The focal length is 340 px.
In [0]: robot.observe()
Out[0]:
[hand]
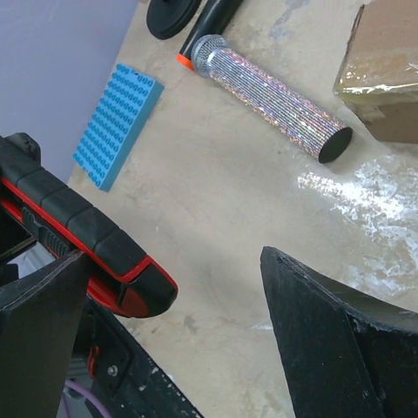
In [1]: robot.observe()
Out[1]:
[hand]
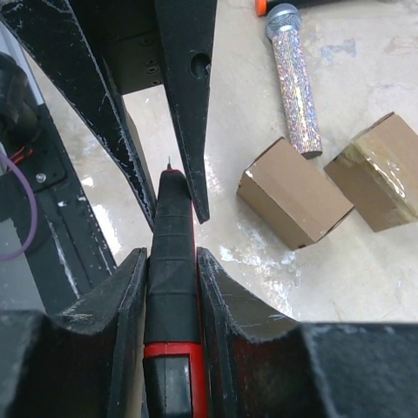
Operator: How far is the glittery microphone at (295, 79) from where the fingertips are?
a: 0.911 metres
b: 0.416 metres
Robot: b
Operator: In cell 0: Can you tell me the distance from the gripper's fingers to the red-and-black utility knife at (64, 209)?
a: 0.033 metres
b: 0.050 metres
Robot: b
